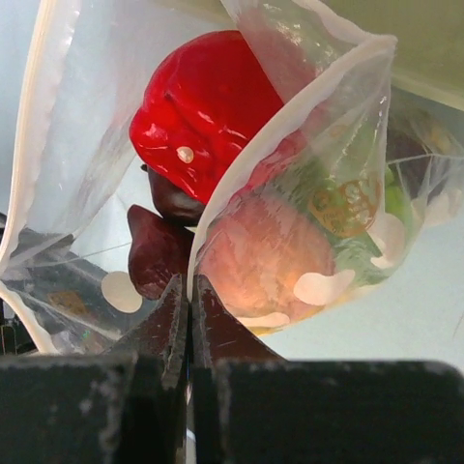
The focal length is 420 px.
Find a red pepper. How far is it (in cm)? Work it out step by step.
Location: (211, 103)
Opposite edges: (154, 170), (249, 48)
Size in the image = sqrt((249 - 154)^2 + (170 - 48)^2) = 155 px
Real size: about 6.5 cm
Distance from the camera = focal length * real size / size in the image = 420 * 6.5 / 155 = 17.6 cm
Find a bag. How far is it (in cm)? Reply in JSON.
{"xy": [310, 161], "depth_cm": 15.6}
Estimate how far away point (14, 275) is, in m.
0.203
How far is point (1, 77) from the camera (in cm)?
59.9
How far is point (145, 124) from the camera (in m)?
0.179
